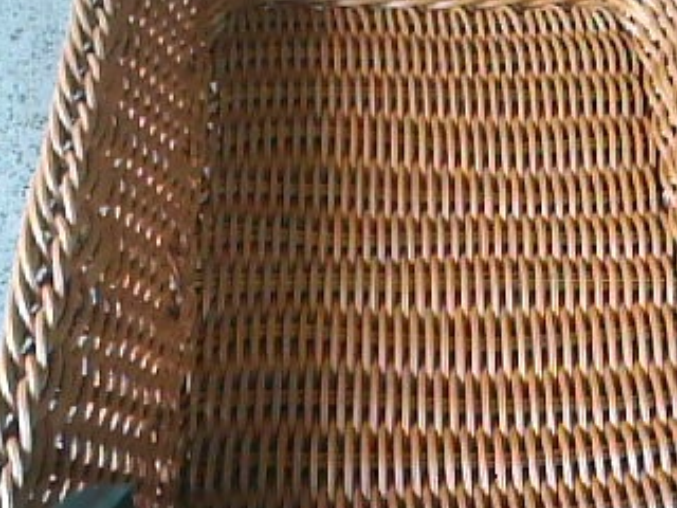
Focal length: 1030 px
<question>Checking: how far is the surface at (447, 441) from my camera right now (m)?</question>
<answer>0.322m.</answer>
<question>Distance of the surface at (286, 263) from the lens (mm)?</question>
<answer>364mm.</answer>
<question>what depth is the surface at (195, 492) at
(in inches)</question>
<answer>12.5in.</answer>
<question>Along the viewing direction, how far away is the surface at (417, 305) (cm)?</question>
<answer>35.1cm.</answer>
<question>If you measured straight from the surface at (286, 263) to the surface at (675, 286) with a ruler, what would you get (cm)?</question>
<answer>13.6cm.</answer>
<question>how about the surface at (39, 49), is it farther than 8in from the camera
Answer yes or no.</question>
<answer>Yes.</answer>
